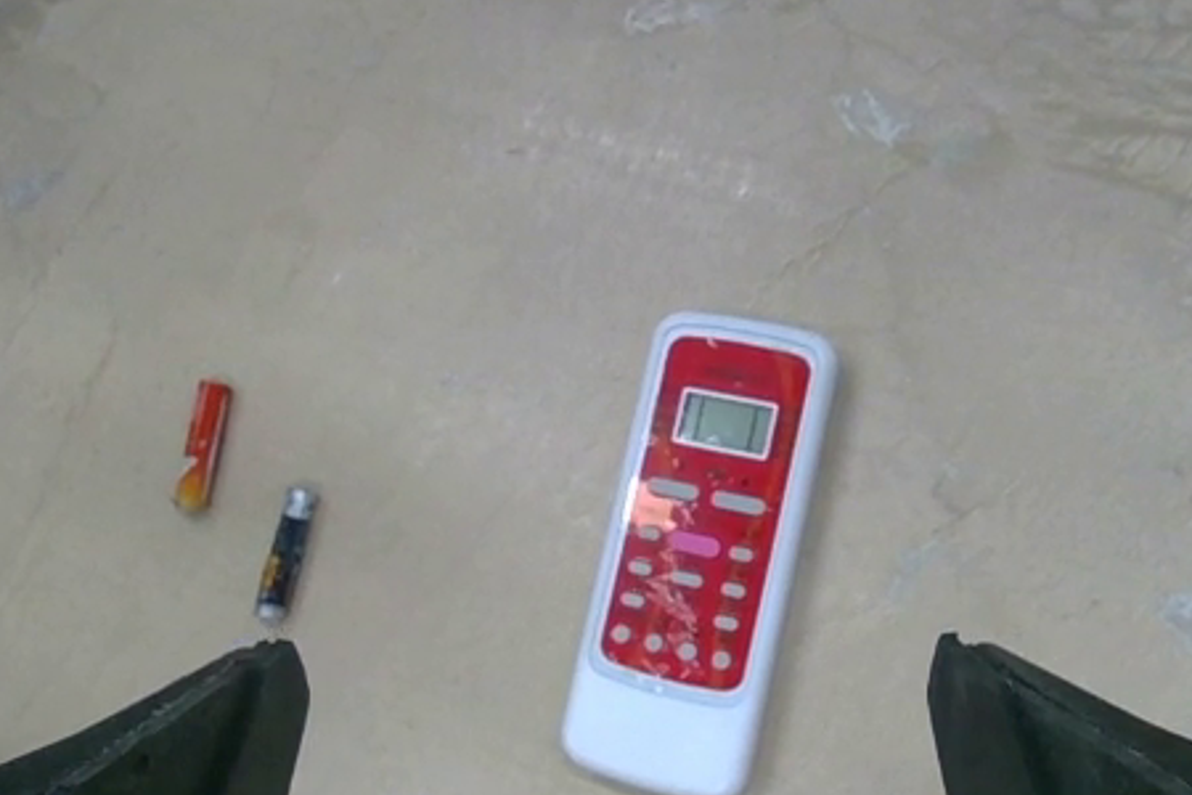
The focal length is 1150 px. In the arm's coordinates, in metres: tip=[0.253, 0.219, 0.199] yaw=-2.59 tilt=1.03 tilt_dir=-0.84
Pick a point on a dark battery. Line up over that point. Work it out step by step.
Dark battery: pixel (284, 560)
Going straight down, the gripper lands at: (809, 657)
Offset right in the image ~ -0.162 m
Offset up in the image ~ 0.030 m
Image right, in the arm's axes = (cos(yaw), sin(yaw)) = (cos(-2.59), sin(-2.59)) = (-0.852, -0.524)
Image up, in the arm's axes = (-sin(yaw), cos(yaw)) = (0.524, -0.852)
Move = offset right * image right + offset up * image up = -0.162 * (-0.852, -0.524) + 0.030 * (0.524, -0.852) = (0.154, 0.059) m
New position = tip + move = (0.253, 0.219) + (0.154, 0.059) = (0.407, 0.278) m
Distance to move = sqrt(0.154**2 + 0.059**2) = 0.165 m
Lined up before the move (within 0.02 m)? 0.165 >= 0.02, so no
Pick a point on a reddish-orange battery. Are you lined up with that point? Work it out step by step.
Reddish-orange battery: pixel (215, 398)
Going straight down, the gripper lands at: (809, 657)
Offset right in the image ~ -0.190 m
Offset up in the image ~ 0.084 m
Image right, in the arm's axes = (cos(yaw), sin(yaw)) = (cos(-2.59), sin(-2.59)) = (-0.852, -0.524)
Image up, in the arm's axes = (-sin(yaw), cos(yaw)) = (0.524, -0.852)
Move = offset right * image right + offset up * image up = -0.190 * (-0.852, -0.524) + 0.084 * (0.524, -0.852) = (0.206, 0.028) m
New position = tip + move = (0.253, 0.219) + (0.206, 0.028) = (0.459, 0.247) m
Distance to move = sqrt(0.206**2 + 0.028**2) = 0.208 m
Lined up (within 0.02 m)? 0.208 >= 0.02, so no
